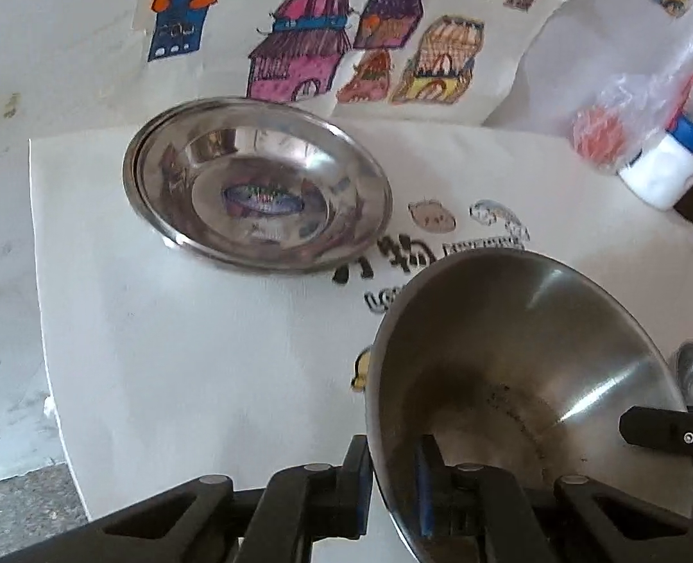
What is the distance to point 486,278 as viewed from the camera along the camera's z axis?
0.647 ft

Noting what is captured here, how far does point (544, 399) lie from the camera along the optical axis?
0.21 m

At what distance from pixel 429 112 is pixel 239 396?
0.35 meters

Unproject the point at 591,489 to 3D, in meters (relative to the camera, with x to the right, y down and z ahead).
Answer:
(0.049, 0.041, 0.080)

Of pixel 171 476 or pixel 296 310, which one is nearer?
pixel 171 476

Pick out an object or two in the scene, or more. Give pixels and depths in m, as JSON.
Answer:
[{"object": "shiny steel plate", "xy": [256, 184], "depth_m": 0.305}, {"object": "steel bowl", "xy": [532, 397], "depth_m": 0.211}]

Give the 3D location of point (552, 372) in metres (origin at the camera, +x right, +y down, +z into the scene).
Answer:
(0.097, 0.042, 0.209)

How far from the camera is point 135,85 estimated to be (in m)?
0.30

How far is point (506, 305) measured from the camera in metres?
0.20

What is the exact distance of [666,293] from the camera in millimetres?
430

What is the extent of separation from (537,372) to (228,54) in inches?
11.65

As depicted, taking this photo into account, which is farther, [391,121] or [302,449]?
[391,121]

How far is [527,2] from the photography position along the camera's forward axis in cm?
38.2

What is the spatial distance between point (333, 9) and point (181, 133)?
0.15 m

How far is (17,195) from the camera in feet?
1.01

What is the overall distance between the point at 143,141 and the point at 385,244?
17.3 cm

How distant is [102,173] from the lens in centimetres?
28.0

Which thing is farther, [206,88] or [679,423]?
[206,88]
